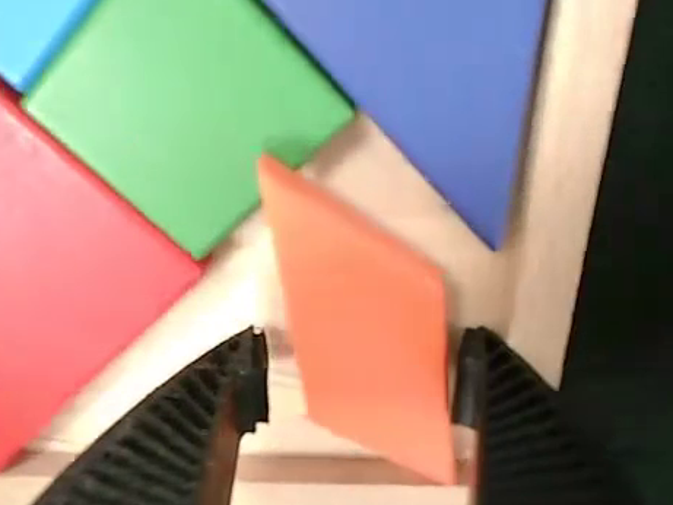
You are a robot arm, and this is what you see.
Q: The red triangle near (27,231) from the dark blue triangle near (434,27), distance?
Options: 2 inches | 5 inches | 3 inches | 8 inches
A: 3 inches
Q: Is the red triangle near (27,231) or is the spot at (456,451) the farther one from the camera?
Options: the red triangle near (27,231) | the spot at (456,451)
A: the spot at (456,451)
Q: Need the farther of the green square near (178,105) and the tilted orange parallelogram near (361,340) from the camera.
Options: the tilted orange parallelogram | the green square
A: the tilted orange parallelogram
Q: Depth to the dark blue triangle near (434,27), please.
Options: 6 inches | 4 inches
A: 4 inches
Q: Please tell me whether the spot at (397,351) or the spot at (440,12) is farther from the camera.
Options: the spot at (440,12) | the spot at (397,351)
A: the spot at (397,351)
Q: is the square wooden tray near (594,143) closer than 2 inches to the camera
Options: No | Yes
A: No
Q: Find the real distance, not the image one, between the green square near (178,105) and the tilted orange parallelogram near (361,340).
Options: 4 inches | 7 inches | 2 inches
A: 2 inches
